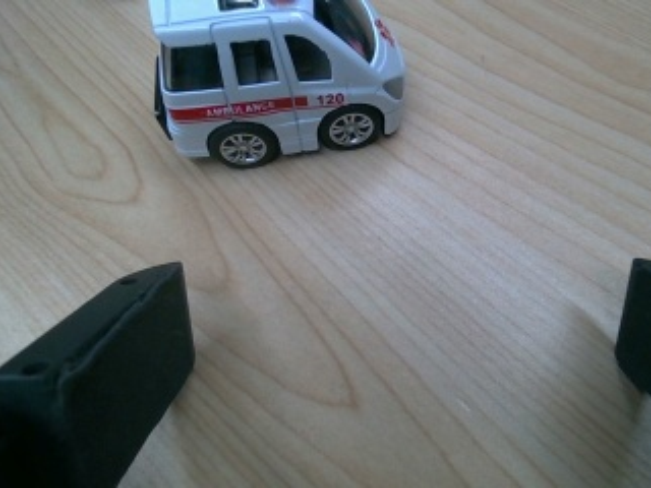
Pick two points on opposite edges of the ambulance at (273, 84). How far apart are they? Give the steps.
True span ~ 6.0 cm
Edges: (155, 84), (403, 84)
Span in pixels = 403 - 155 = 248 px
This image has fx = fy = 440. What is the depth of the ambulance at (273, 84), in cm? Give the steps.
Distance from the camera = focal length * true span / span in pixels = 440 * 6.0 / 248 = 10.6 cm
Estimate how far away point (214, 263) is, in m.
0.108
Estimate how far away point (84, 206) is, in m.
0.116
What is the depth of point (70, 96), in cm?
13.3
